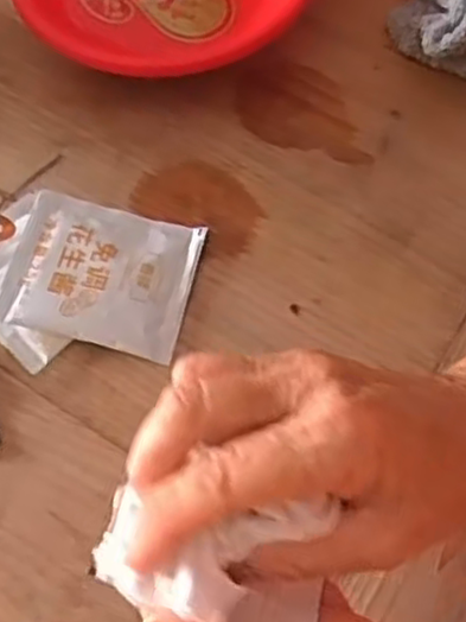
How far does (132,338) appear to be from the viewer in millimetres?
435

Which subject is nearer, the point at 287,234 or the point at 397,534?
the point at 397,534

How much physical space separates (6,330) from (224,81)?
0.649 feet

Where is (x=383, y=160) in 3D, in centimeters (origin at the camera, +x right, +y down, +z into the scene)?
(8.9, -8.8, 47.5)

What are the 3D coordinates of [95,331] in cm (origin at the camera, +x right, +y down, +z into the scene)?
(-7.0, 1.0, 43.2)

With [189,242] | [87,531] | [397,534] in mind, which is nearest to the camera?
[397,534]

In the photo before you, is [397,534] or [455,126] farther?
[455,126]

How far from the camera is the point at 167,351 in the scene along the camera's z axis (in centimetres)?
43.7

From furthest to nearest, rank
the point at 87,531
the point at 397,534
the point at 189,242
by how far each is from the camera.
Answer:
the point at 189,242 > the point at 87,531 > the point at 397,534

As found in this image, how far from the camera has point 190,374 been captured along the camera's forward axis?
28.7 centimetres

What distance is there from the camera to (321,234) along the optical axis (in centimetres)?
45.9

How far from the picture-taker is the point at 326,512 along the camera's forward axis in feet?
0.873

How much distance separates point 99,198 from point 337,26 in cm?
19.1

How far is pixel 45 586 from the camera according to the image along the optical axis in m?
0.402

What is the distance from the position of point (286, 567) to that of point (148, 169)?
27.2 cm

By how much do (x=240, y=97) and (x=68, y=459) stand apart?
230mm

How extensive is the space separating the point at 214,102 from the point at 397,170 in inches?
4.69

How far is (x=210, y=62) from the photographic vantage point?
0.459m

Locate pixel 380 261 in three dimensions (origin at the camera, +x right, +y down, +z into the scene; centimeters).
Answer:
(8.1, -2.7, 45.1)

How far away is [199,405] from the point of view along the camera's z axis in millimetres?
265

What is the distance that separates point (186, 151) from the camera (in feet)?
1.584

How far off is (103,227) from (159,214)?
0.033 m

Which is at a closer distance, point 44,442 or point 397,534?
point 397,534
